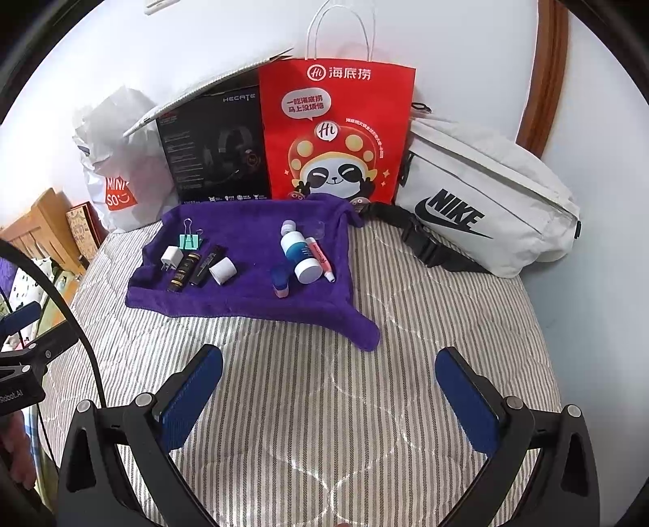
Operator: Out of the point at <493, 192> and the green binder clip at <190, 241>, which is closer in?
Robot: the point at <493, 192>
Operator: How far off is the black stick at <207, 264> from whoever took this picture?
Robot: approx. 35.0 centimeters
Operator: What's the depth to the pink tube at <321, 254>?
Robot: approx. 36.3 centimeters
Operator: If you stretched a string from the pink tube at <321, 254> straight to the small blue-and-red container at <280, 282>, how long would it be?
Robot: approx. 8.4 centimeters
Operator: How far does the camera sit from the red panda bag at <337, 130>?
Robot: approx. 34.0 centimeters
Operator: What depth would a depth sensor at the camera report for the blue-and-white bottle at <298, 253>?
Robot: approx. 33.4 centimeters
